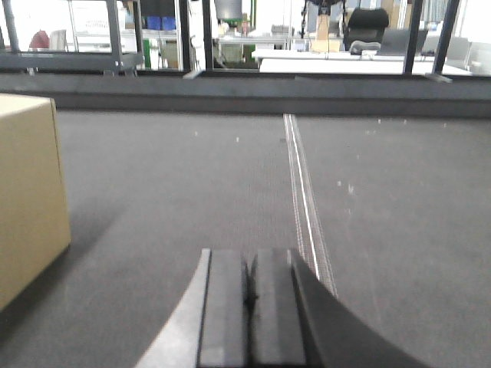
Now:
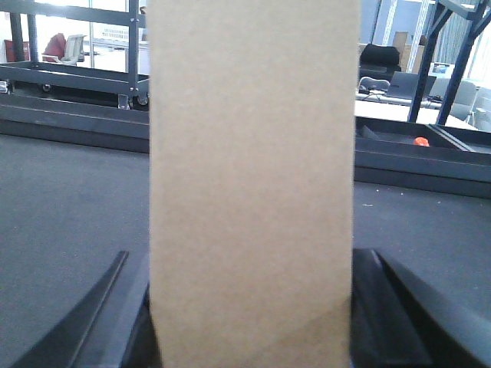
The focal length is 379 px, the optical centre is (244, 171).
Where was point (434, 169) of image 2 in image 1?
[437, 93]
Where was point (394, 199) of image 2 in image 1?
[398, 126]
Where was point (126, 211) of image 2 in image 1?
[116, 153]
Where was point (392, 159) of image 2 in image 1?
[391, 87]
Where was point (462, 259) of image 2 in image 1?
[475, 164]
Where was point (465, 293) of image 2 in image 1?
[483, 190]
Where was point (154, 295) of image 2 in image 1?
out of view
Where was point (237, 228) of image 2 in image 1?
out of view
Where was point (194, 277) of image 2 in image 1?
out of view
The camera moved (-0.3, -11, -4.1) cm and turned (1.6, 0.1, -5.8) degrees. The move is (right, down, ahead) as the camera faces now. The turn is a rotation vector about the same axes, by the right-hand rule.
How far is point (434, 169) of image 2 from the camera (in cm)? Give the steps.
Match in image 1: (437, 93)
Lens distortion: small
With the camera's turn undone = (437, 93) rotated by (-1.6, -0.1, 5.8) degrees = (442, 124)
Parallax in y = 124 − 169 = -45 px
Pixels from centre = 124 − 171 = -47 px
Depth = (focal length × move down − pixels from centre × move ahead) ÷ parallax = (379 × (-11) − (-47) × (-4.1)) ÷ (-45) = (-4169 − 192.7) ÷ (-45) = -4361.7 ÷ (-45) = 96.9 cm
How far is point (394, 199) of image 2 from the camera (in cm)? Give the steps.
Match in image 1: (398, 126)
Lens distortion: small
With the camera's turn undone = (398, 126) rotated by (-1.6, -0.1, 5.8) degrees = (400, 152)
Parallax in y = 152 − 199 = -47 px
Pixels from centre = 152 − 171 = -19 px
Depth = (focal length × move down − pixels from centre × move ahead) ÷ parallax = (379 × (-11) − (-19) × (-4.1)) ÷ (-47) = (-4169 − 77.9) ÷ (-47) = -4246.9 ÷ (-47) = 90.4 cm
